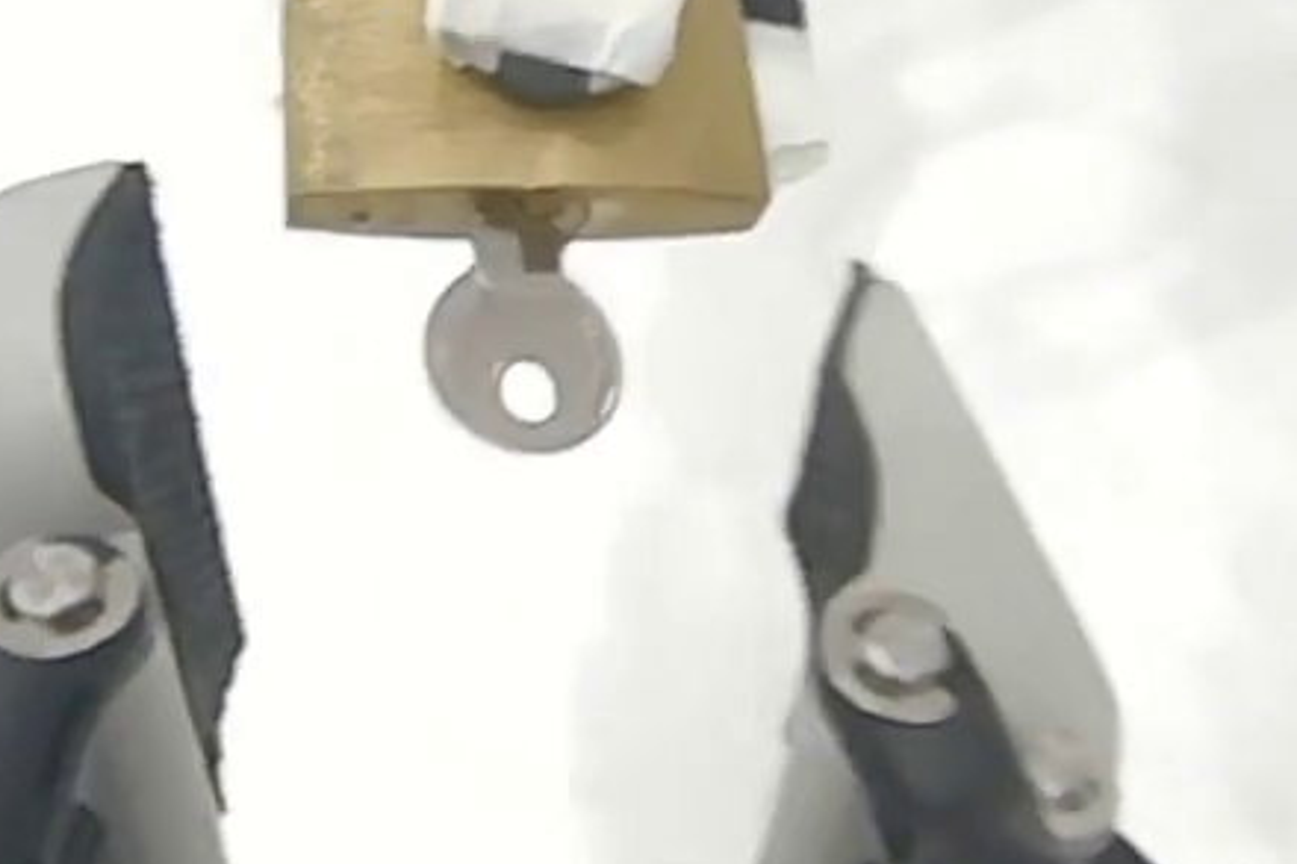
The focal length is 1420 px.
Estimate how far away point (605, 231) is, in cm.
13.7
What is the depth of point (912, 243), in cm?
34.8
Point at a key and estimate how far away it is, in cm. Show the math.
Pixel: (517, 367)
Opposite edges: (439, 296), (611, 415)
Span in pixels = sqrt((611 - 439)^2 + (415 - 296)^2) = 209 px
Real span: about 2.1 cm
Depth = focal length * real span / span in pixels = 1420 * 2.1 / 209 = 14.3 cm
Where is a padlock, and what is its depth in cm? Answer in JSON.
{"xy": [381, 95], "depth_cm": 12.8}
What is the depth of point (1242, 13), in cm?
35.2
